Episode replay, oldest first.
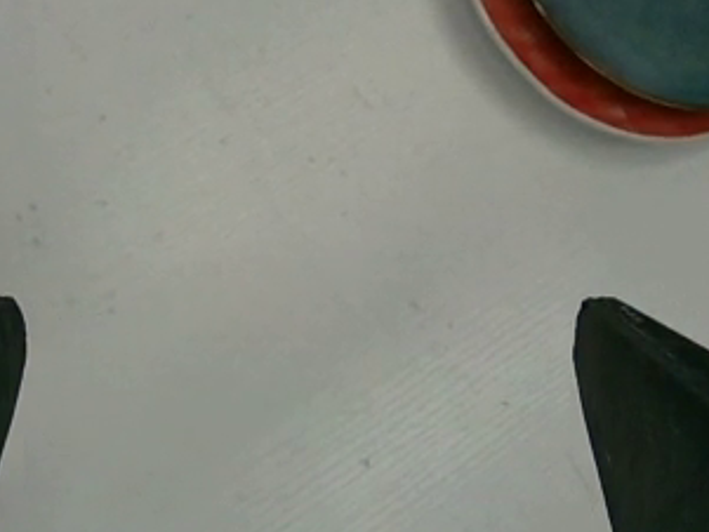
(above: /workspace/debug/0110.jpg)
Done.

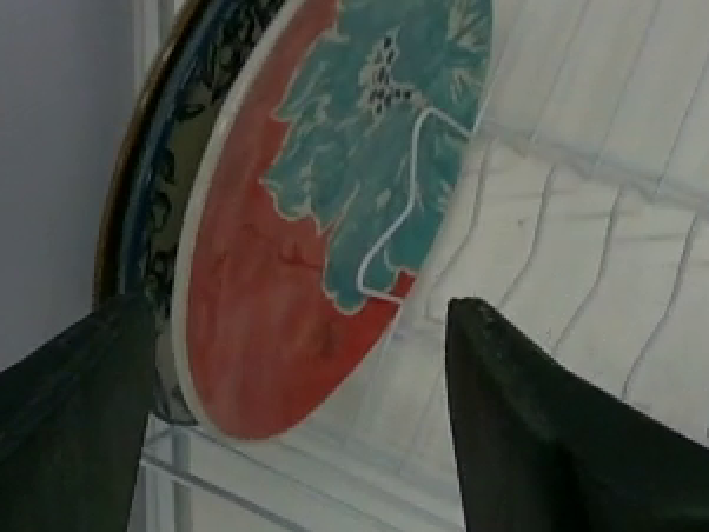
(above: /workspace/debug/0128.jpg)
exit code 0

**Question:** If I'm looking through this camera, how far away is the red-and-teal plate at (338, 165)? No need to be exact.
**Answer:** ~36 centimeters

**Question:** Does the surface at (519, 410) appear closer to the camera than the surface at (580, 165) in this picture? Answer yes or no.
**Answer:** Yes

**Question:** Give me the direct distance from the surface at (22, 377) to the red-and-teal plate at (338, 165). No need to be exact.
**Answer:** ~26 centimeters

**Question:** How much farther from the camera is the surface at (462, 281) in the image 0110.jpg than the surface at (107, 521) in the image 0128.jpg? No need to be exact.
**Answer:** 34 centimeters

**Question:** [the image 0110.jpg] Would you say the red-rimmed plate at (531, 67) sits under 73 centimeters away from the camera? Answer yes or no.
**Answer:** Yes

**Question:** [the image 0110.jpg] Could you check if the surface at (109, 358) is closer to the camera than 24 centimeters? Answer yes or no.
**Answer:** No

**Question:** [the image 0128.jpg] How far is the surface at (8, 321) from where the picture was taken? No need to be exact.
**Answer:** ~43 centimeters

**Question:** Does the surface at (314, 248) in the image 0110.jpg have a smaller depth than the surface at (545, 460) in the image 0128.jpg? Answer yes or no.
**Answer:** No

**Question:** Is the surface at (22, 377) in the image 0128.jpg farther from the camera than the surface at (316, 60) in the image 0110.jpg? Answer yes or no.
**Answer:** No

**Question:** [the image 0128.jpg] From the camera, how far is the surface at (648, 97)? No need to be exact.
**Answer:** ~44 centimeters

